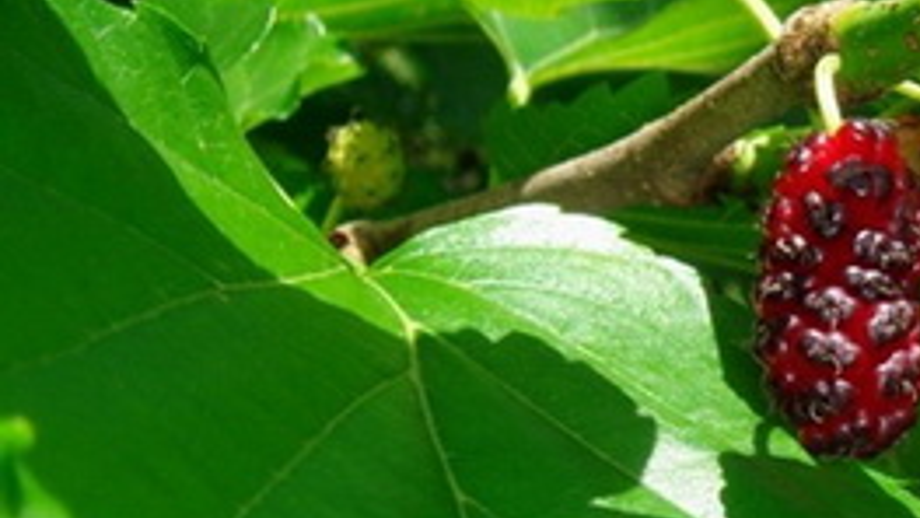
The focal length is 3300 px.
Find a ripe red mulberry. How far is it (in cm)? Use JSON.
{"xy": [848, 292], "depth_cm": 23.4}
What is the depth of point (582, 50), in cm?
33.3
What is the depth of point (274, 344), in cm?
22.7
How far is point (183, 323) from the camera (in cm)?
22.1
